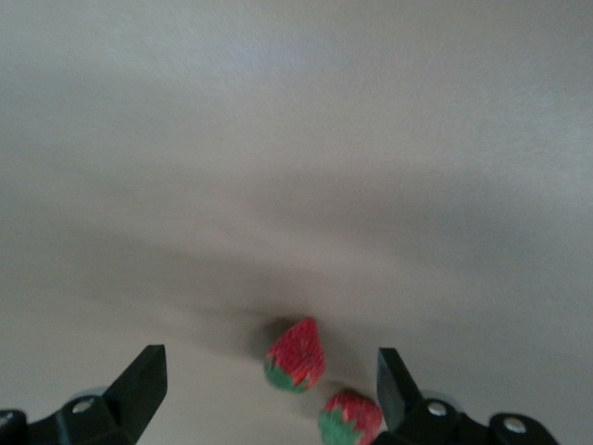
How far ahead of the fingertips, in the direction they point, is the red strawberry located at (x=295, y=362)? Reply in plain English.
Only counting the approach direction, the red strawberry located at (x=295, y=362) is forward of the fingertip plane by 17 mm.
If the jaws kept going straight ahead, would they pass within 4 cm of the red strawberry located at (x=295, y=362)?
Yep.
